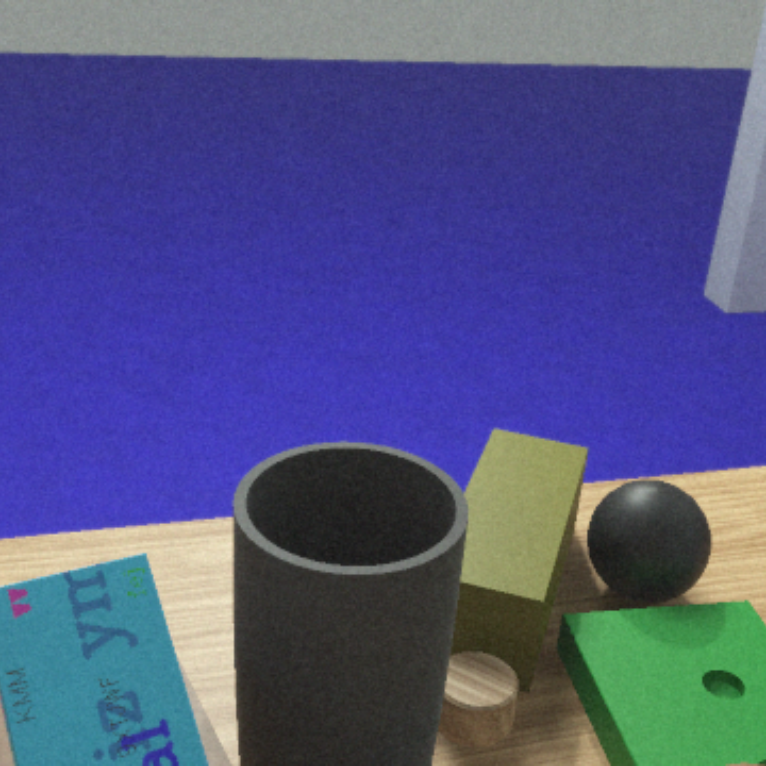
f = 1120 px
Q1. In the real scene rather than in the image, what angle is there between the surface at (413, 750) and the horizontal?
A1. 87 degrees

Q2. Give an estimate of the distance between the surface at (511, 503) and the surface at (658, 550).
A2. 0.065 m

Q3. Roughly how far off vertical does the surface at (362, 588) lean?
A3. 0 degrees

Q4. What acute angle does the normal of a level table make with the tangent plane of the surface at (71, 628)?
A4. 58 degrees

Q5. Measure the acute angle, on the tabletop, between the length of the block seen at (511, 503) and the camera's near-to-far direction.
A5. 15 degrees

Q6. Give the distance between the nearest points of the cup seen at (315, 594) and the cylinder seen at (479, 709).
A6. 0.007 m

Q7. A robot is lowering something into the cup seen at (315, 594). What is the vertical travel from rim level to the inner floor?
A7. 0.109 m

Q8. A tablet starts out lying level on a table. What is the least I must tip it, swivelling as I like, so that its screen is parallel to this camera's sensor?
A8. 62 degrees

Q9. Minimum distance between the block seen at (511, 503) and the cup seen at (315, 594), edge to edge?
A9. 0.028 m

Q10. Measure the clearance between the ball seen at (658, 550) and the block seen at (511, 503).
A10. 0.008 m

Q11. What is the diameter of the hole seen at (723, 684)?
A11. 0.017 m

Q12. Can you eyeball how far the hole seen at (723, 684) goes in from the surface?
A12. 0.006 m

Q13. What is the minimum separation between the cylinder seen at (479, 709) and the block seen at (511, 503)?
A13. 0.005 m

